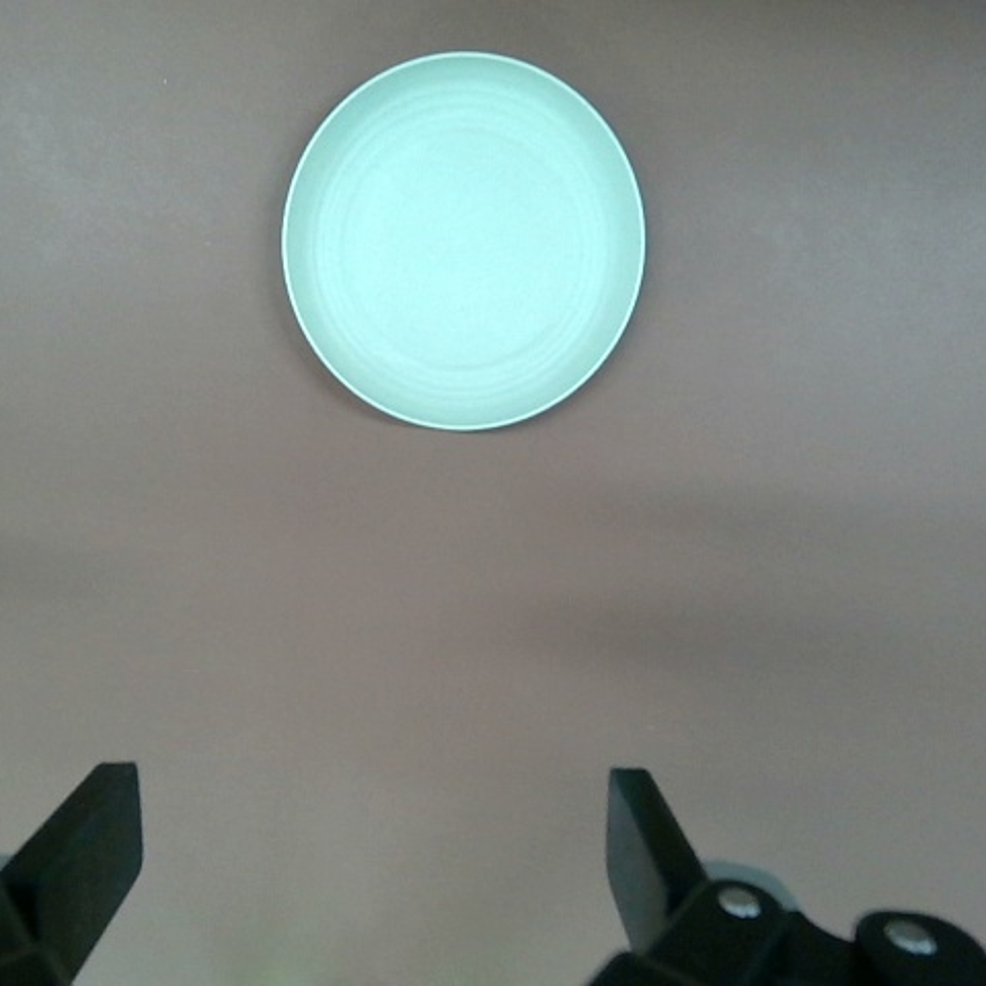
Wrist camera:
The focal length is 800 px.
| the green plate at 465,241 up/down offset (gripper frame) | 18.2 centimetres up. |
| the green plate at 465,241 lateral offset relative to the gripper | 3.4 centimetres to the right. |
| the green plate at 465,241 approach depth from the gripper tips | 36.9 centimetres. |
